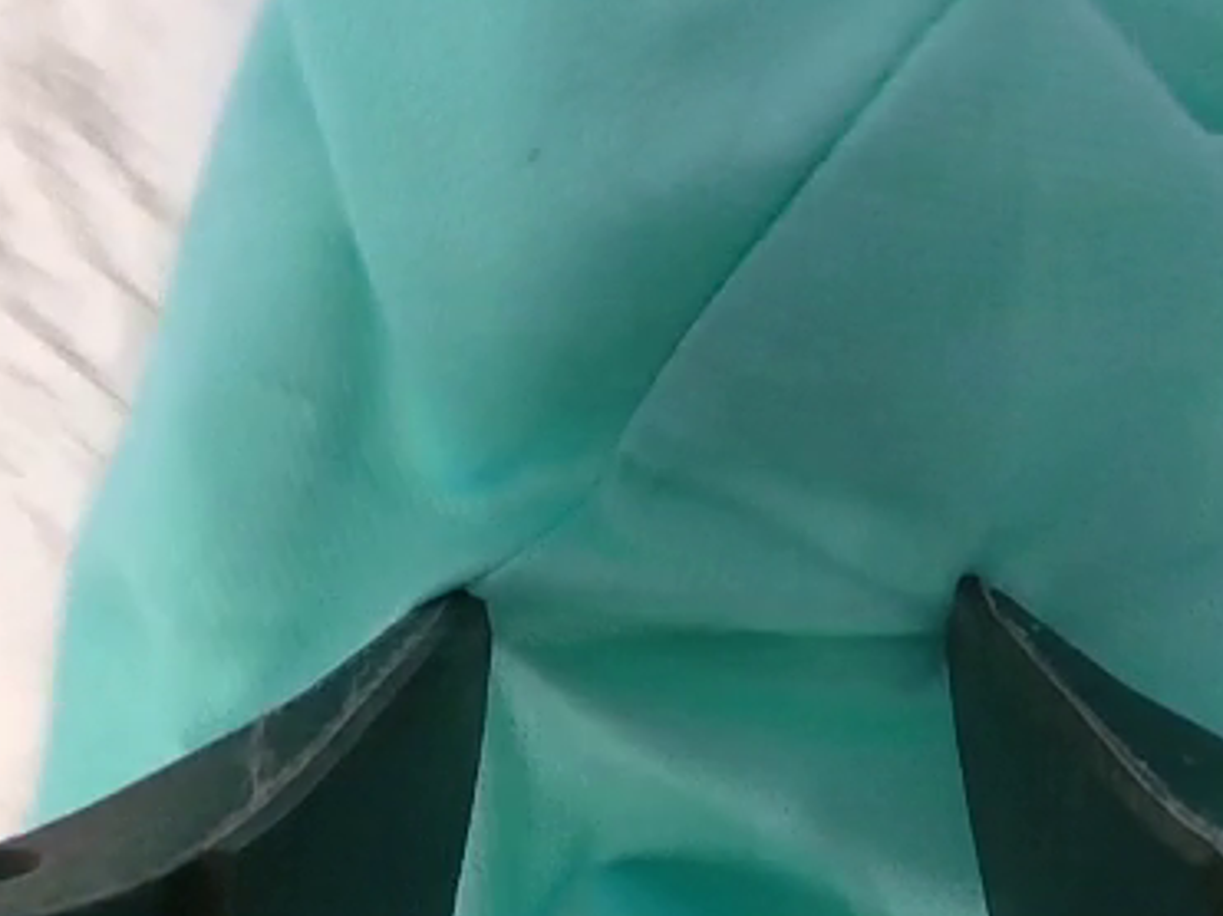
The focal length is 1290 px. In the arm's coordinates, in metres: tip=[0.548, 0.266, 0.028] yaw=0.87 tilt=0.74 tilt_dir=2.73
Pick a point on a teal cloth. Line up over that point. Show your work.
Teal cloth: pixel (1129, 133)
Where the gripper would land: (719, 616)
Gap right in the image ~ 0.044 m
Gap up in the image ~ 0.054 m
Image right, in the arm's axes = (cos(yaw), sin(yaw)) = (cos(0.87), sin(0.87)) = (0.645, 0.764)
Image up, in the arm's axes = (-sin(yaw), cos(yaw)) = (-0.764, 0.645)
Move = gap right * image right + gap up * image up = 0.044 * (0.645, 0.764) + 0.054 * (-0.764, 0.645) = (-0.013, 0.068) m
New position = tip + move = (0.548, 0.266) + (-0.013, 0.068) = (0.535, 0.334) m
Length of the move = sqrt((-0.013)**2 + 0.068**2) = 0.069 m
Lined up already (within 0.02 m)? 0.069 >= 0.02, so no
